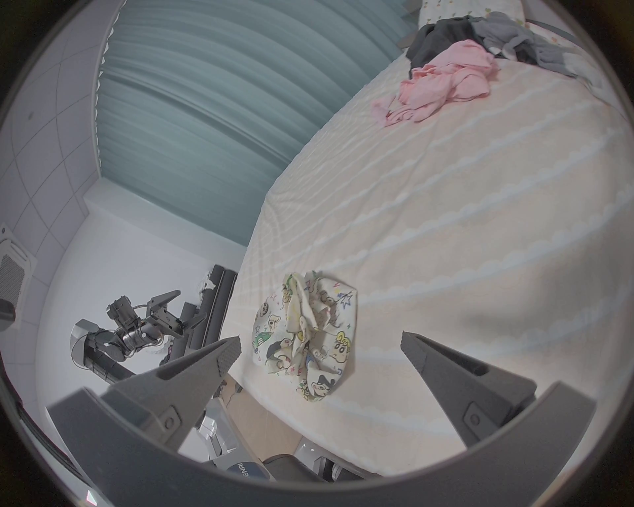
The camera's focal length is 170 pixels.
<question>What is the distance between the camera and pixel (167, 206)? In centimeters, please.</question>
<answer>189.4 centimeters</answer>
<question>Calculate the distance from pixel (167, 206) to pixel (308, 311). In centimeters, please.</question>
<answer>276.2 centimeters</answer>
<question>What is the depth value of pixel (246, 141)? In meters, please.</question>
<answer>1.289 meters</answer>
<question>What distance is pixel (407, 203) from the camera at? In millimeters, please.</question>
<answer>246 millimeters</answer>
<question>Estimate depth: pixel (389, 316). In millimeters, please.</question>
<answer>204 millimeters</answer>
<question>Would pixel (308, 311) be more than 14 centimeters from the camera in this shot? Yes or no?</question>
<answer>yes</answer>
